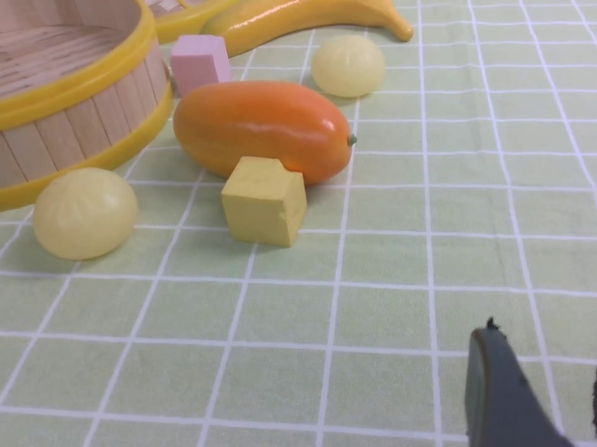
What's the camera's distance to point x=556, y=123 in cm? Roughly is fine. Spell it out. thirty-seven centimetres
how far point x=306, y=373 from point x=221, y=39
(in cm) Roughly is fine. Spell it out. twenty-eight centimetres
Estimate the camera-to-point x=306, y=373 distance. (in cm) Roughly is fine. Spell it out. twenty-five centimetres
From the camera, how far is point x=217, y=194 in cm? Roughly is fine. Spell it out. thirty-five centimetres
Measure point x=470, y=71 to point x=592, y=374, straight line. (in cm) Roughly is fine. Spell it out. twenty-seven centimetres
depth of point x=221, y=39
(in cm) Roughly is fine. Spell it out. forty-three centimetres
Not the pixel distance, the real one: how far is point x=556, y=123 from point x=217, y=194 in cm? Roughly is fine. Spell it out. twenty-three centimetres
